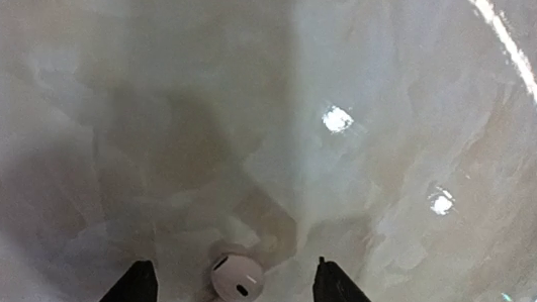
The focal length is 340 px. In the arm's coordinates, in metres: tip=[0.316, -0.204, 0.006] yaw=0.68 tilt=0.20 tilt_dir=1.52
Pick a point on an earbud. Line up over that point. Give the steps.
Earbud: pixel (235, 276)
Where the gripper would land: (233, 273)
Gap right in the image ~ 0.001 m
Gap up in the image ~ -0.001 m
Image right, in the arm's axes = (cos(yaw), sin(yaw)) = (cos(0.68), sin(0.68)) = (0.778, 0.629)
Image up, in the arm's axes = (-sin(yaw), cos(yaw)) = (-0.629, 0.778)
Move = gap right * image right + gap up * image up = 0.001 * (0.778, 0.629) + (-0.001) * (-0.629, 0.778) = (0.001, 0.000) m
New position = tip + move = (0.316, -0.204) + (0.001, 0.000) = (0.317, -0.204) m
Distance to move = sqrt(0.001**2 + 0.000**2) = 0.001 m
Lined up already (within 0.02 m)? 0.001 < 0.02, so yes
